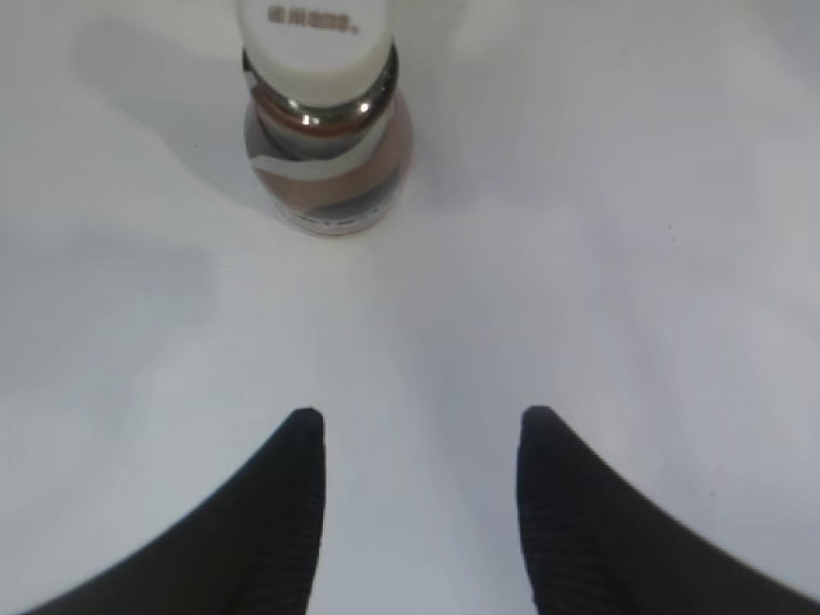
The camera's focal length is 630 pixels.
end effector to the bottle axial:
63 millimetres
required lateral move for the bottle:
Left
